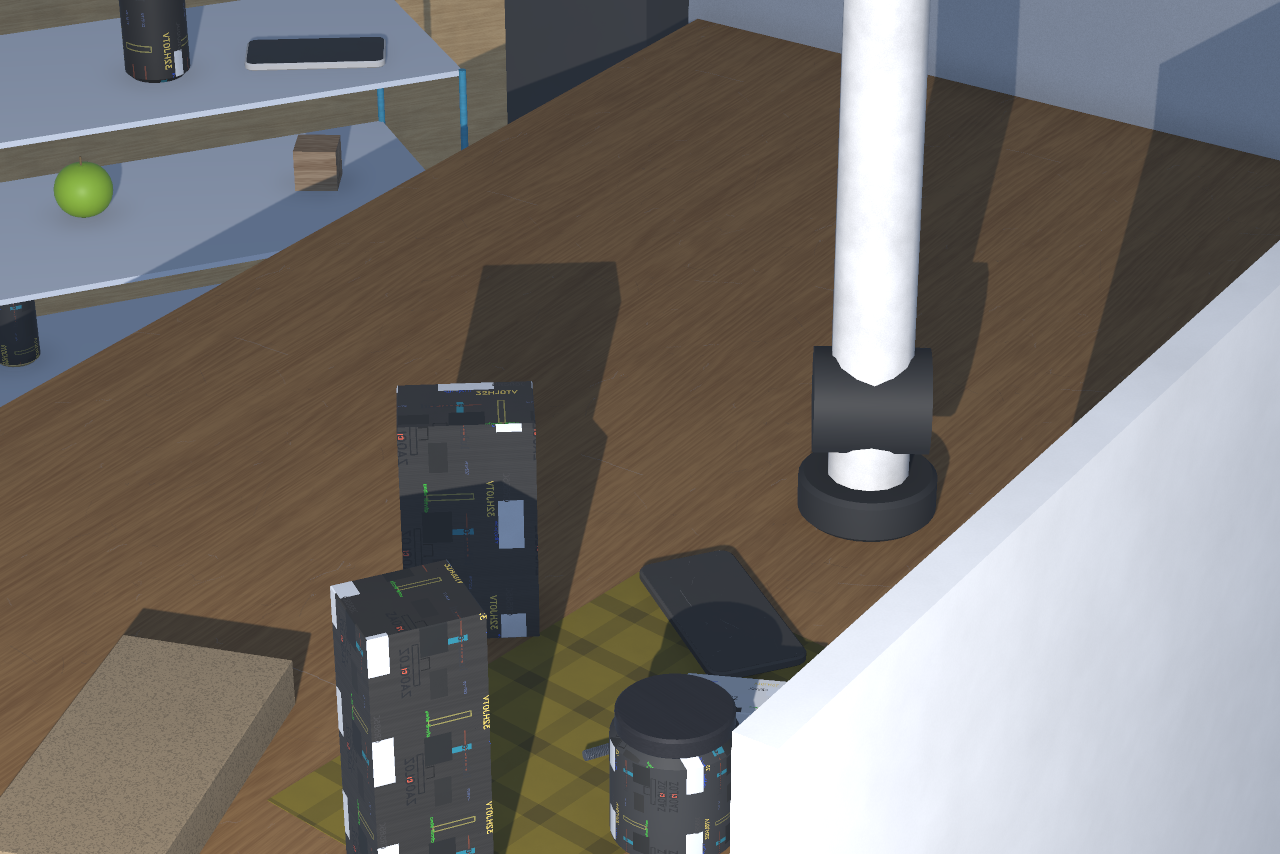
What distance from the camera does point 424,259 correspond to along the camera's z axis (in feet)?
8.85

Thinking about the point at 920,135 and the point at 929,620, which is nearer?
the point at 929,620

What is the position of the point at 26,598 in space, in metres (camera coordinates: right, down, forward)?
(-0.462, 0.129, 2.190)

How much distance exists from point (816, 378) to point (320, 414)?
460 millimetres

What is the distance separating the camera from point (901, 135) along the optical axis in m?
2.14

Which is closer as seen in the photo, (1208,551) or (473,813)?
(1208,551)

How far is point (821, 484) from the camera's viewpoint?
226.9 centimetres

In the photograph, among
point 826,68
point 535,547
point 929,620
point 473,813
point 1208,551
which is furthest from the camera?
point 826,68

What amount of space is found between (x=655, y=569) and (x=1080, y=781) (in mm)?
877

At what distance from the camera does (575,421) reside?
7.968 feet

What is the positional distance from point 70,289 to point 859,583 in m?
1.22

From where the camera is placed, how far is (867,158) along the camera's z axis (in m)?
2.15

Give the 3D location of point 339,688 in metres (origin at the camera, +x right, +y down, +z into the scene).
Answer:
(-0.189, 0.164, 1.826)

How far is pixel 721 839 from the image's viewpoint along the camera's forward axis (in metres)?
1.90

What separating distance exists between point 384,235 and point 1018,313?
602mm

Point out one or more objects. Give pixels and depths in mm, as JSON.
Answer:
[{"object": "phone", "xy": [722, 615], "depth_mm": 2153}, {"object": "jar", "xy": [671, 766], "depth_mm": 1860}]

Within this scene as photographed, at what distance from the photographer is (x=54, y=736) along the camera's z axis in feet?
6.45

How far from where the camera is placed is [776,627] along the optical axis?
213.9 centimetres
